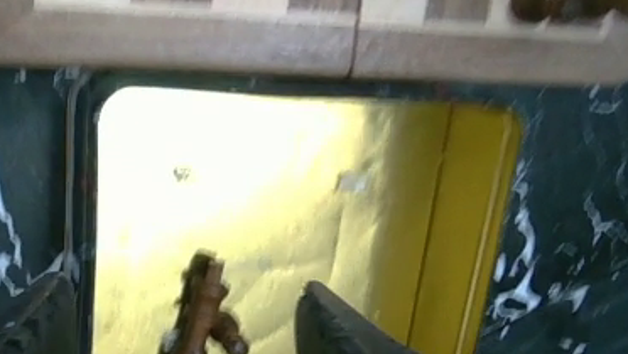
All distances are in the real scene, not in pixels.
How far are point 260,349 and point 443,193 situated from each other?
110 millimetres

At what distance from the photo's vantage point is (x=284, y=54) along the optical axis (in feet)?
0.914

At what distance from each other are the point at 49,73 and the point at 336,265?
15.5 centimetres

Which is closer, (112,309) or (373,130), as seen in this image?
(112,309)

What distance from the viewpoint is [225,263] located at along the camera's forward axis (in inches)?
12.49

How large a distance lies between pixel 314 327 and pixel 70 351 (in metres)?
0.047

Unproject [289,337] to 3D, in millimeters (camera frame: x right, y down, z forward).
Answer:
(-12, 75, 342)

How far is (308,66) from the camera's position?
28.4cm

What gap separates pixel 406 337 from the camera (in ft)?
1.201

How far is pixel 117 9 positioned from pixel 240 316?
0.149m

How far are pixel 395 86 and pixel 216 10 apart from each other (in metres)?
0.079

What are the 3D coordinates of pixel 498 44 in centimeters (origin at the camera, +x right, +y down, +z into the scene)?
(7.4, -5.4, 31.9)

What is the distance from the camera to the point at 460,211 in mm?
333

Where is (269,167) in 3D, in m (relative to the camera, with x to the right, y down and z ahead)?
(-0.020, -0.004, 0.313)

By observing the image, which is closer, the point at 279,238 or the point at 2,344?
the point at 2,344

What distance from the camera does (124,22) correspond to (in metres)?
0.250

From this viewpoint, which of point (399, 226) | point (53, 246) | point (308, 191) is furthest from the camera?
point (399, 226)

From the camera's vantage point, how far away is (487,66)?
0.320 m

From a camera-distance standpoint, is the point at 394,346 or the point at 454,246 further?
the point at 454,246

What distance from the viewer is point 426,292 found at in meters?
0.356

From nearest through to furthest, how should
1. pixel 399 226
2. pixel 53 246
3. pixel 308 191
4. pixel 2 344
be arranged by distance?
1. pixel 2 344
2. pixel 53 246
3. pixel 308 191
4. pixel 399 226

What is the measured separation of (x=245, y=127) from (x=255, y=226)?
0.045m

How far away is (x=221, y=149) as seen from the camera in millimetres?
302
